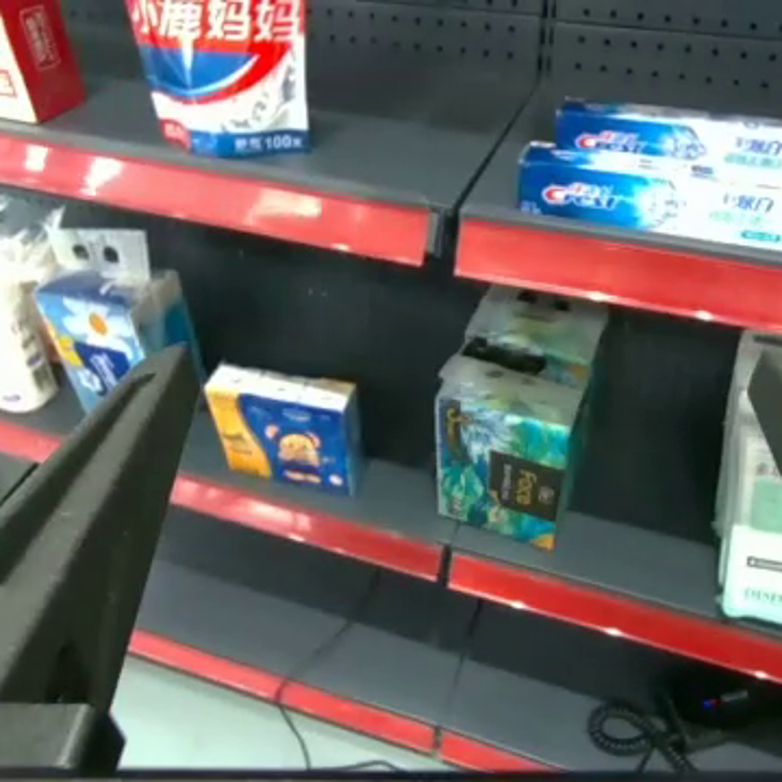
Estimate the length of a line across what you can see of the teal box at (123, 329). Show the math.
Real span ≈ 15.1 cm
Endpoints: (56, 347), (187, 314)
Span in pixels = sqrt((187 - 56)^2 + (347 - 314)^2) = 135 px
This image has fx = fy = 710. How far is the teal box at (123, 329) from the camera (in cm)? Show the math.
Depth = focal length * real span / span in pixels = 710 * 15.1 / 135 = 79.4 cm
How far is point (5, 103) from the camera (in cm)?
59.6
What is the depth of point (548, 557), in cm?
75.3
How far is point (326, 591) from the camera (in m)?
1.10
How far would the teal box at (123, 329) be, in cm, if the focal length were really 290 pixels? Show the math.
Depth = focal length * real span / span in pixels = 290 * 15.1 / 135 = 32.4 cm
